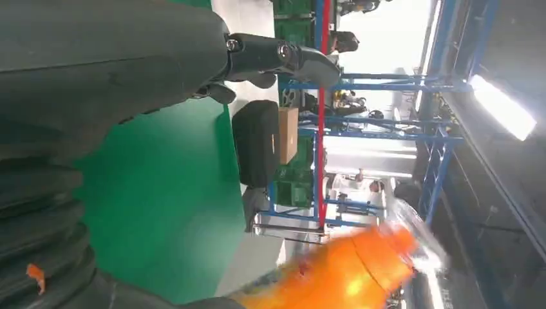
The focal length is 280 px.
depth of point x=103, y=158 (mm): 370
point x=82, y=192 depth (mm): 341
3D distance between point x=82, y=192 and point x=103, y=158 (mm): 53
